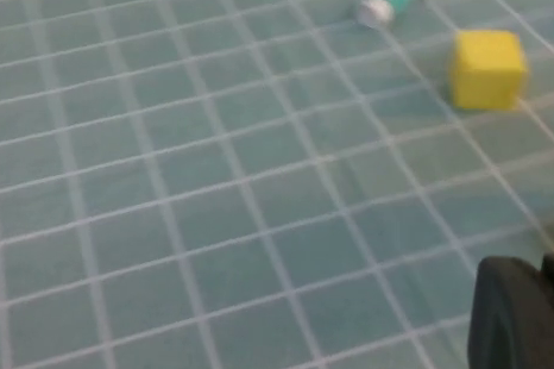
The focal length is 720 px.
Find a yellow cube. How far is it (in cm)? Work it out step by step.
Pixel: (489, 69)
Endpoints: (489, 30), (489, 108)
Apparent size = 108 - 30 = 78 px
Physical size ≈ 4.9 cm
Distance from the camera = focal length · physical size / apparent size = 720 · 4.9 / 78 = 45.2 cm
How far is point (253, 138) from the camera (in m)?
0.450
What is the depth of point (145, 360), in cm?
34.6
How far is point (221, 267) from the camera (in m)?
0.383
